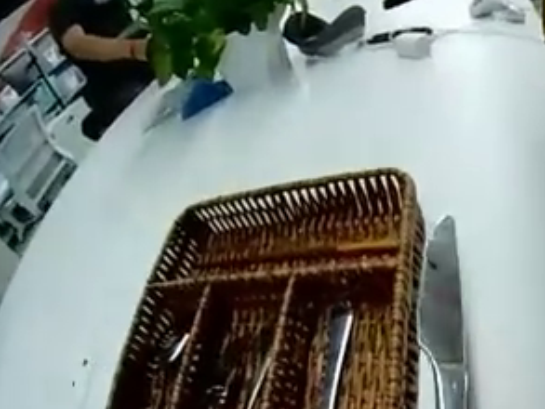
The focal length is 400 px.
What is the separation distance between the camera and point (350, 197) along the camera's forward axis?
0.347 metres

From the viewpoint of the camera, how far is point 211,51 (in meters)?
0.665

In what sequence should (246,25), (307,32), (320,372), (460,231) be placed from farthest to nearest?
(307,32) → (246,25) → (460,231) → (320,372)

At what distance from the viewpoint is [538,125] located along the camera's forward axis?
35.4 centimetres

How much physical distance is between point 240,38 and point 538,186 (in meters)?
0.573

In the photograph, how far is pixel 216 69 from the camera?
74.6 cm

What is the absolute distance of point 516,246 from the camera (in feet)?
0.864

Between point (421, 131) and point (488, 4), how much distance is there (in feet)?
1.415

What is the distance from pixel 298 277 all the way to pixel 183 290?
0.125m

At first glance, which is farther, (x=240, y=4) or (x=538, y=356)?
(x=240, y=4)

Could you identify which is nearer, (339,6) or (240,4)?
(240,4)

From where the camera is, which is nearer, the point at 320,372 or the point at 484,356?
the point at 484,356

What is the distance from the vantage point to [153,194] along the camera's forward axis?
24.70 inches

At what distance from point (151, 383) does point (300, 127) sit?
370 mm

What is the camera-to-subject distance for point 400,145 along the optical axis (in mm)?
419

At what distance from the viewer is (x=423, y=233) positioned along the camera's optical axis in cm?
31.0

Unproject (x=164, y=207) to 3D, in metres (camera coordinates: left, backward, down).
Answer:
(0.163, -0.573, -0.003)

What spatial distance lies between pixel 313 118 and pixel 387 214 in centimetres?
25.1

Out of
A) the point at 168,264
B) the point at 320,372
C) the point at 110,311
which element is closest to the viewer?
the point at 320,372

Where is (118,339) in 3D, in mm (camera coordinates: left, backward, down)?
(195, -426, 138)

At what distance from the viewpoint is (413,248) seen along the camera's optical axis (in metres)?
0.277

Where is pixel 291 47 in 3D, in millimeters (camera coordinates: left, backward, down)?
(-13, -856, -355)

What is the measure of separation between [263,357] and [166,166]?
462 millimetres
